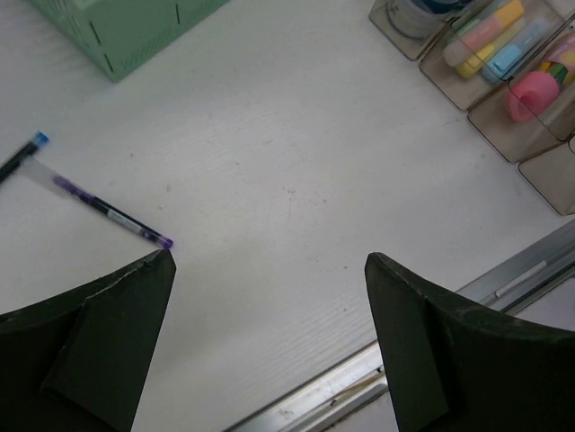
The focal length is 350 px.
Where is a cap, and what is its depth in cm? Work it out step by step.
Position in the image: (537, 90)
Edges: (519, 81), (543, 111)
Span in pixels = sqrt((543 - 519)^2 + (111 - 81)^2) = 38 px
True span: about 4.0 cm
Distance = focal length * true span / span in pixels = 350 * 4.0 / 38 = 36.8 cm
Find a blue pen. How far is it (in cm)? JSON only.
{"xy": [504, 65], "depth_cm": 38.9}
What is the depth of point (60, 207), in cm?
29.4
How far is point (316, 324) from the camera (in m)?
0.31
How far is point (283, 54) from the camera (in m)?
0.36
